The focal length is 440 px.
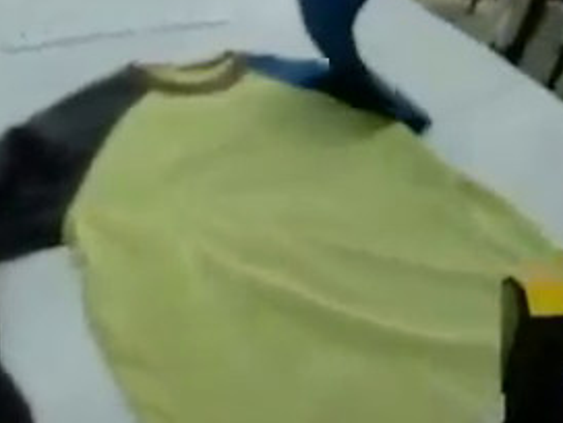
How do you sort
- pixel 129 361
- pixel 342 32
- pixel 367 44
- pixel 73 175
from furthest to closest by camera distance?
pixel 367 44 > pixel 342 32 > pixel 73 175 > pixel 129 361

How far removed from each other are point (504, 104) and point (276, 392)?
1.655 feet

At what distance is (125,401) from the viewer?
21.8cm

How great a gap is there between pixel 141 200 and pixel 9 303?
4.83 inches

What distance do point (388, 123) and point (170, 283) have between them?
0.282m

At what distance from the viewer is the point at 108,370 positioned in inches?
8.94

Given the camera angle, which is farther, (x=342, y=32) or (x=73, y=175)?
(x=342, y=32)

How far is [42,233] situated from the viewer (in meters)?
0.268

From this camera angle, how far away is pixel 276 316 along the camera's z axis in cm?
27.7

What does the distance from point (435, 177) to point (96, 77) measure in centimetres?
35.0

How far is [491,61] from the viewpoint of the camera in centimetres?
65.8

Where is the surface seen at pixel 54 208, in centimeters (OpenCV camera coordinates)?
(-15.8, 0.5, 28.2)

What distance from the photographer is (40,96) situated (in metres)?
0.362

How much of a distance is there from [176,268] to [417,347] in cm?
16.7

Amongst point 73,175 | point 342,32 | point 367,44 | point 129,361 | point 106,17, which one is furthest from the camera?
point 367,44

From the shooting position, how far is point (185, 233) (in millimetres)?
300

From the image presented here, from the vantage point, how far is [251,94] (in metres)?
0.430

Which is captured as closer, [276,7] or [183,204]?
[183,204]

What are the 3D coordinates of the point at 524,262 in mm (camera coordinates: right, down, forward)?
(215, 57, 352)

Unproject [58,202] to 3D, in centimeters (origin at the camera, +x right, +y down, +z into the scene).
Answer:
(-15.7, 0.0, 28.6)

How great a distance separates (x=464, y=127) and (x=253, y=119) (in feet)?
0.846

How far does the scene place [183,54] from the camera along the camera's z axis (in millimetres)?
463
